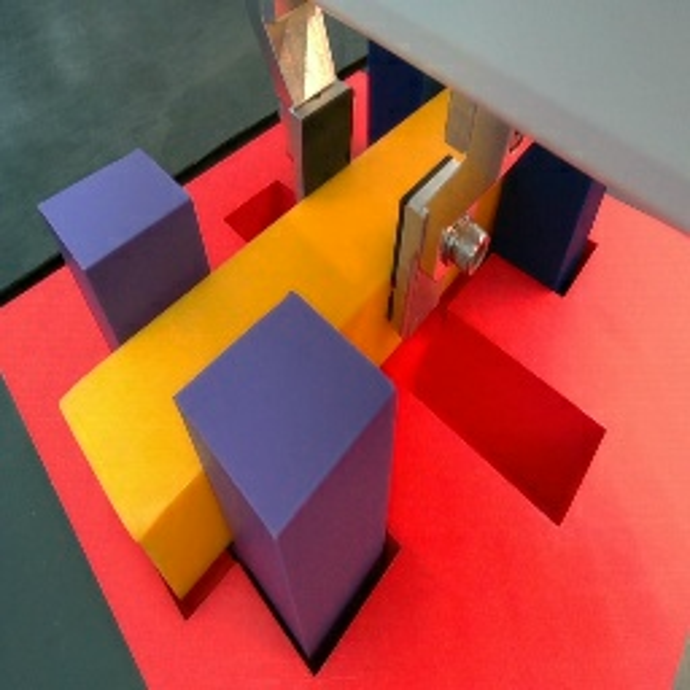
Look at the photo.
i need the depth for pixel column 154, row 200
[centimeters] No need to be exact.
11cm
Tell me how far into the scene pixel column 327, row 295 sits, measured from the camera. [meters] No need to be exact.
0.12m
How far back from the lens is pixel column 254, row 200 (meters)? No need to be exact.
0.21m
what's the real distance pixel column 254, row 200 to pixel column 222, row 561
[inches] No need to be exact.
5in
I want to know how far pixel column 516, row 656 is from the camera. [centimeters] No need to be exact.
10cm
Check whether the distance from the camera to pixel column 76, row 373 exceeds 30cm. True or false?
false
